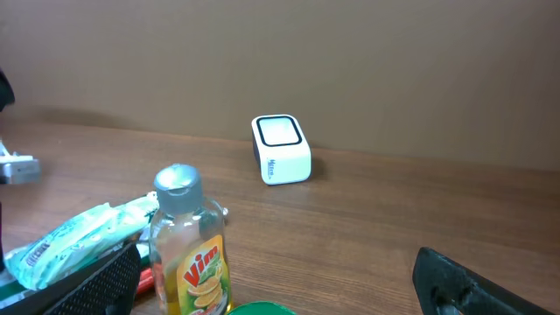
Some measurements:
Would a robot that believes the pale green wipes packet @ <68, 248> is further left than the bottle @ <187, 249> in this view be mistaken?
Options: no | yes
no
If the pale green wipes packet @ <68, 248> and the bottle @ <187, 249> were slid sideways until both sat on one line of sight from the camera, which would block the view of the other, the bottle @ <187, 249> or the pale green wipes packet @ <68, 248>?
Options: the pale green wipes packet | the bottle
the bottle
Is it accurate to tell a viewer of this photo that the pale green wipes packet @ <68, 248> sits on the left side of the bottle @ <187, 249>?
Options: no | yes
yes
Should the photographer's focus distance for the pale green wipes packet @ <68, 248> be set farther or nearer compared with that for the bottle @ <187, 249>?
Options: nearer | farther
farther
